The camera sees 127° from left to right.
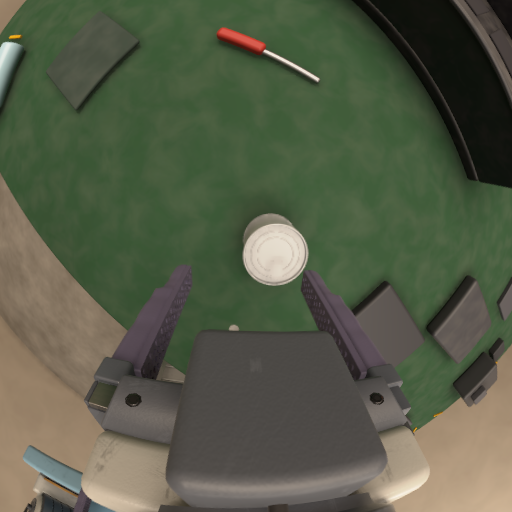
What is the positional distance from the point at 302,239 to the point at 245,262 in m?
0.069

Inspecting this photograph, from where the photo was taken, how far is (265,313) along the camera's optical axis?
360 mm

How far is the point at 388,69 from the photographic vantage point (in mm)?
231

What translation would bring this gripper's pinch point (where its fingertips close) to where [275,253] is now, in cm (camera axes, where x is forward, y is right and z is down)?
(9.3, 2.8, -1.9)

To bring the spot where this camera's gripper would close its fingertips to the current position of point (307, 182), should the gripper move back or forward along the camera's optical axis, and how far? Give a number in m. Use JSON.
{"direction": "forward", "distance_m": 0.126}

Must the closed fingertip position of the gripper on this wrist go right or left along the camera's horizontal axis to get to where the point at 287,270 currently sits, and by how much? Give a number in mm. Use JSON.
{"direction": "right", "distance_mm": 43}

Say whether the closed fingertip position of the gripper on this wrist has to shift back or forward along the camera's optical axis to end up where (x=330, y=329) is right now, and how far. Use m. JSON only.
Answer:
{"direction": "back", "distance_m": 0.059}

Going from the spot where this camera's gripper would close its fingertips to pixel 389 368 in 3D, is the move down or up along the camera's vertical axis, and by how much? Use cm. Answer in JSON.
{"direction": "down", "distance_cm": 2.8}

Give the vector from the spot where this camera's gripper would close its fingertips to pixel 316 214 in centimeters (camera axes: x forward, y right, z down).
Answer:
(14.1, 9.0, -7.4)

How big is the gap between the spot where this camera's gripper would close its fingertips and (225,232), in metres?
0.156

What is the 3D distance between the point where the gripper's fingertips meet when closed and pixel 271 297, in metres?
0.191

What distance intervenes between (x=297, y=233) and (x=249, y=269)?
0.224 feet

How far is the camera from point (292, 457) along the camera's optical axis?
22mm

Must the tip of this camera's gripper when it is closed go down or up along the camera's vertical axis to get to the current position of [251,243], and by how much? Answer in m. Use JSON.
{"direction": "up", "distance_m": 0.030}

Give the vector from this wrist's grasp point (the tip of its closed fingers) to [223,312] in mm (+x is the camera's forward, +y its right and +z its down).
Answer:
(188, -45, 73)

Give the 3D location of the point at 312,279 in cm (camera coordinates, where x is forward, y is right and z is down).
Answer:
(15.3, 3.8, 1.6)

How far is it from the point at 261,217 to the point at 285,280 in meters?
0.087

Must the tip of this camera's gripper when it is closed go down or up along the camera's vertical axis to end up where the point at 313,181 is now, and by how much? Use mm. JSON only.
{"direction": "up", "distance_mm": 116}

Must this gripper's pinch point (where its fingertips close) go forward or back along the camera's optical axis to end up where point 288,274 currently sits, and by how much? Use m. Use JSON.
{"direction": "forward", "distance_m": 0.103}

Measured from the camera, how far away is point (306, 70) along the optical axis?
0.230 meters
